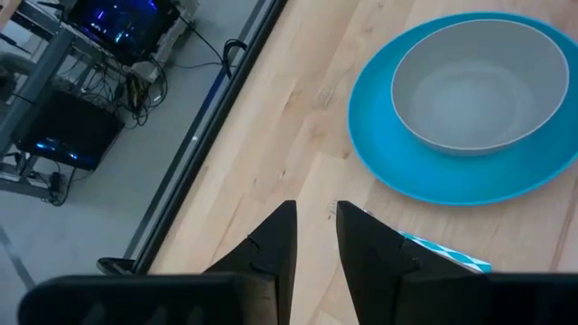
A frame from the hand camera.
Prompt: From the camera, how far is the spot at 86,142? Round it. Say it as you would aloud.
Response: two hundred twenty-five centimetres

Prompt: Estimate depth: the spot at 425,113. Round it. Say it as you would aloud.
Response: thirty-six centimetres

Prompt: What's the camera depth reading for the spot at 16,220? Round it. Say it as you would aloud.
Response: two hundred fifty-nine centimetres

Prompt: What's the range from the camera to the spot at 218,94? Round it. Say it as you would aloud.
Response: one hundred ninety centimetres

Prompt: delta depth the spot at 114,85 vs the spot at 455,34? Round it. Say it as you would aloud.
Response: two hundred eighteen centimetres

